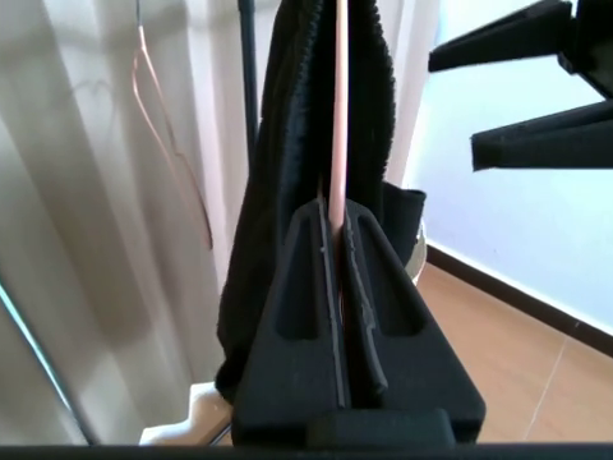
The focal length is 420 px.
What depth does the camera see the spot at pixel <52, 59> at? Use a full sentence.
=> In this image, the depth of the spot at pixel <52, 59> is roughly 596 mm.
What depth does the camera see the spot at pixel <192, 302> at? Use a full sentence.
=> In this image, the depth of the spot at pixel <192, 302> is roughly 1052 mm.
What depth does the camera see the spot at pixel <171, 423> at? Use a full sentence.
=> In this image, the depth of the spot at pixel <171, 423> is roughly 1204 mm.
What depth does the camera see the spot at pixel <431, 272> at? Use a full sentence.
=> In this image, the depth of the spot at pixel <431, 272> is roughly 1759 mm.
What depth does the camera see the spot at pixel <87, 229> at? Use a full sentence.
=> In this image, the depth of the spot at pixel <87, 229> is roughly 752 mm.
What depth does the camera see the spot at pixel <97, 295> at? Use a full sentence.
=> In this image, the depth of the spot at pixel <97, 295> is roughly 826 mm.
